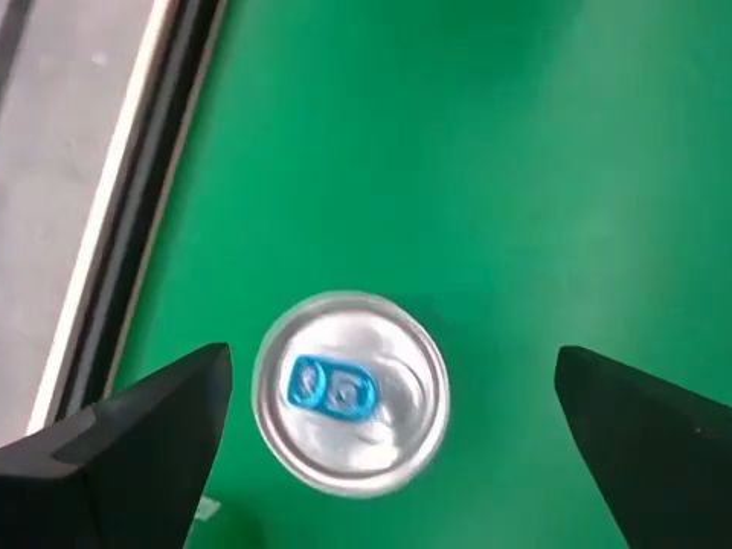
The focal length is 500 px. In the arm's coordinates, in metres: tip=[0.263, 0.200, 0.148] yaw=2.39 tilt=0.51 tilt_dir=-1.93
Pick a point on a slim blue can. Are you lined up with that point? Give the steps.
Slim blue can: pixel (349, 391)
Going straight down, the gripper lands at: (402, 362)
Offset right in the image ≈ -0.013 m
Offset up in the image ≈ -0.007 m
Image right, in the arm's axes = (cos(yaw), sin(yaw)) = (cos(2.39), sin(2.39)) = (-0.731, 0.683)
Image up, in the arm's axes = (-sin(yaw), cos(yaw)) = (-0.683, -0.731)
Move = offset right × image right + offset up × image up = -0.013 × (-0.731, 0.683) + (-0.007) × (-0.683, -0.731) = (0.014, -0.004) m
Goal = tip + move = (0.263, 0.200) + (0.014, -0.004) = (0.277, 0.196) m
Distance to move = √(0.014² + (-0.004)²) = 0.015 m
Lined up (within 0.02 m)? 0.015 < 0.02, so yes
